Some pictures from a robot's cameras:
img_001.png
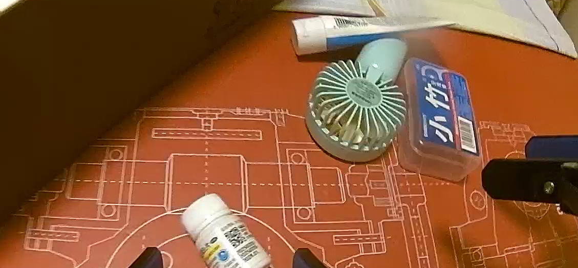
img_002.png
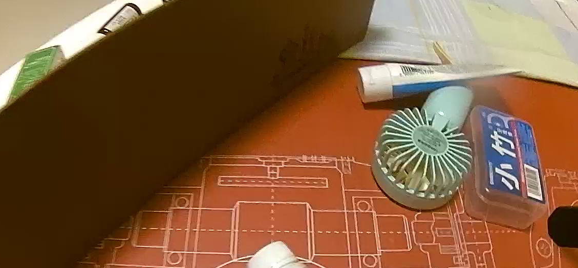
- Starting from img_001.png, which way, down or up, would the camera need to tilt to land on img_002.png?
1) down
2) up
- 2) up
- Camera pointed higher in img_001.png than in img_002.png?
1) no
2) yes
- 1) no
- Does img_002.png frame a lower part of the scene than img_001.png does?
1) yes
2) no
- 2) no
